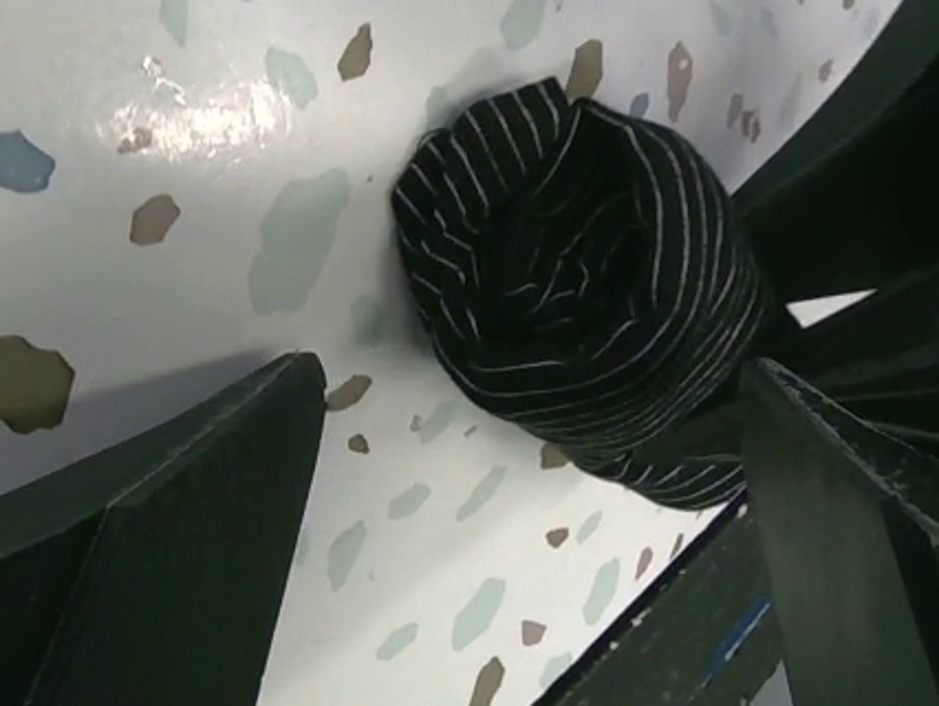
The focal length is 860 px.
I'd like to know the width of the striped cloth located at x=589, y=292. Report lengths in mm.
Maybe 76 mm.
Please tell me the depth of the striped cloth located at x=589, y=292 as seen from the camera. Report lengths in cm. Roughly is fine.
About 16 cm.
